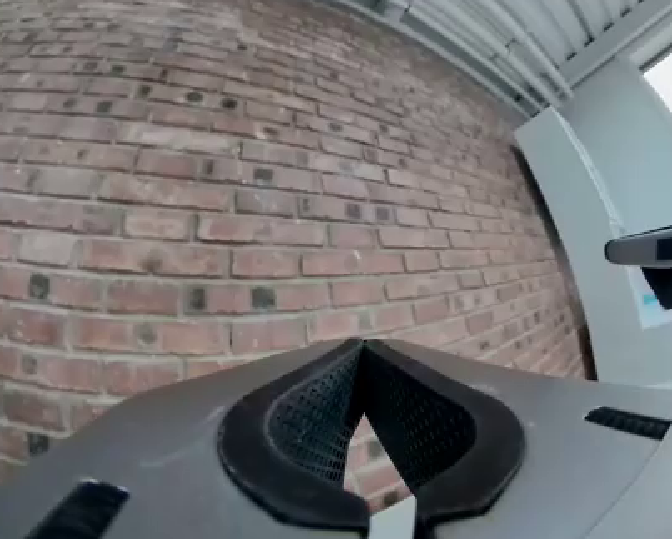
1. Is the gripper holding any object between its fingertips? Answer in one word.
No
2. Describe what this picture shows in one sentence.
A grey gripper with black, textured fingers is in front of a reddish brick wall, with a white surface and part of a ceiling visible at the upper right.
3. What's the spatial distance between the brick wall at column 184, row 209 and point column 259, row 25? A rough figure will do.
roughly 67 cm
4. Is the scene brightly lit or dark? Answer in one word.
Bright
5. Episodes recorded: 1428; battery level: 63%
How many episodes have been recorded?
1428 episodes have been recorded.
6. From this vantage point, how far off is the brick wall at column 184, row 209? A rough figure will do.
It's about 39 cm away.
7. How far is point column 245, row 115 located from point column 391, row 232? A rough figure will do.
The distance is about 42 cm.
